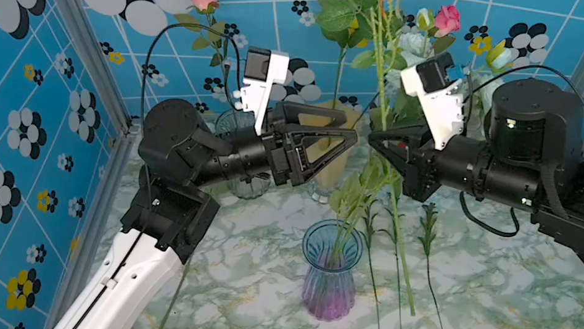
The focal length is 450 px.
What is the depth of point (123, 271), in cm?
45.3
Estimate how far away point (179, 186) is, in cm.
50.9
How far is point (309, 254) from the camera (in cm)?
74.7
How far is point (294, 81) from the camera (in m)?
1.184
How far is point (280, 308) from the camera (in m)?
0.912
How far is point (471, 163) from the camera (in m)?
0.456
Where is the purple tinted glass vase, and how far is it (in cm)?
(332, 249), 77.9 cm
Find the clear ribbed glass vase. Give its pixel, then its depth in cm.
(240, 122), 97.1 cm
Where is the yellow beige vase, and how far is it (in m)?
(333, 176), 0.960 m
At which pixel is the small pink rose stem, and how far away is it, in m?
(448, 19), 0.788 m
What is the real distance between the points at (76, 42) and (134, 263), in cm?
76.9
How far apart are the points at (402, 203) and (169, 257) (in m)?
0.683
